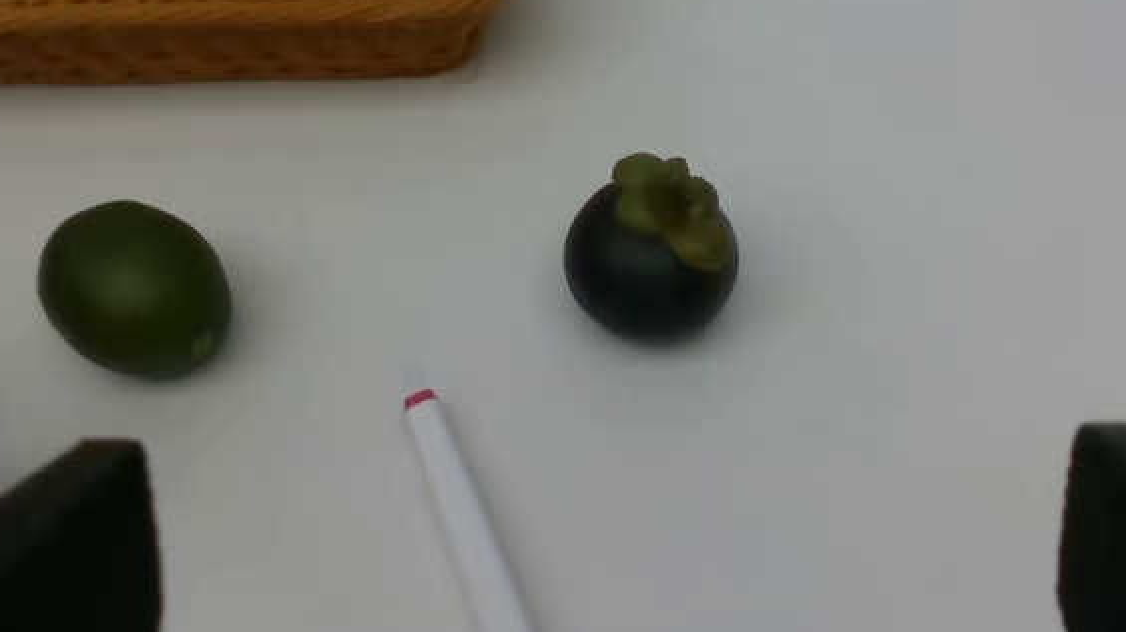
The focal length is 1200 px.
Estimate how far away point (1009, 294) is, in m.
0.442
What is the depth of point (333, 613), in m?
0.379
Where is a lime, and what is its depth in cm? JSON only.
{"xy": [132, 284], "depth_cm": 40.6}
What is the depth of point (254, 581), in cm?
38.7
